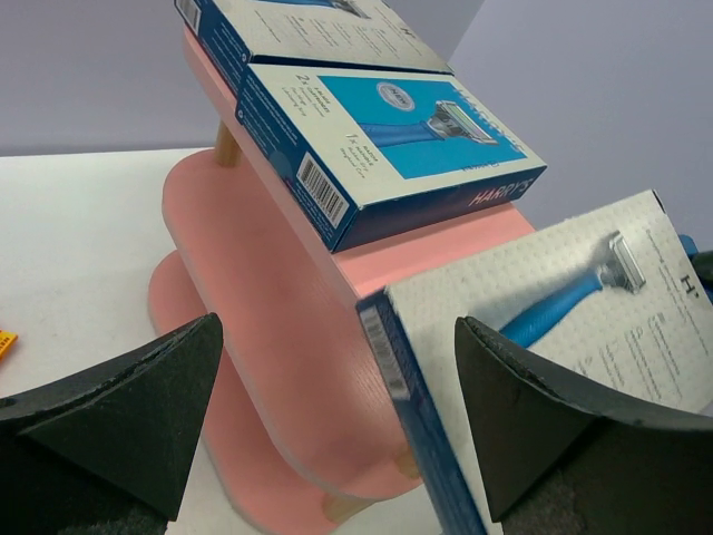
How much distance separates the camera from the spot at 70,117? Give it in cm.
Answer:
The camera is 60.8 cm from the spot at 70,117.
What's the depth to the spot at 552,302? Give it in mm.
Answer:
I'd estimate 188 mm.
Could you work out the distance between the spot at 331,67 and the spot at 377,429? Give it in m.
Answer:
Approximately 0.275 m.
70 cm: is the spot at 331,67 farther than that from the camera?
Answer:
No
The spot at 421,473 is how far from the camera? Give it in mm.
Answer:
Around 167 mm.
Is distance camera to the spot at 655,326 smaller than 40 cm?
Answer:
Yes
